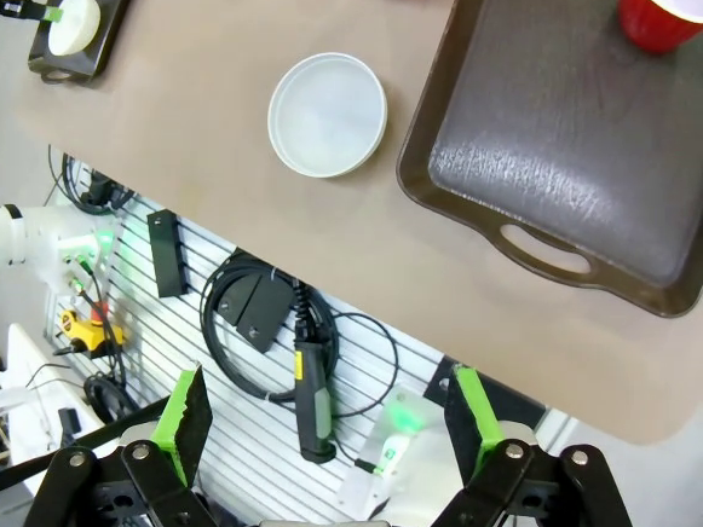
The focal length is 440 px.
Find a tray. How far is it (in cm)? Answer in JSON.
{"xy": [555, 131], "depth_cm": 32.4}
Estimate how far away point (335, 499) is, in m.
0.607
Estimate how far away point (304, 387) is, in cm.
57.0
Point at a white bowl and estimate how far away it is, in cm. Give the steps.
Position in the image: (328, 115)
Endpoints: (327, 53), (327, 177)
Apparent size = 177 - 53 = 124 px
Physical size ≈ 11.3 cm
Depth = focal length × physical size / apparent size = 440 × 11.3 / 124 = 40.1 cm
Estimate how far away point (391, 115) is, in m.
0.389
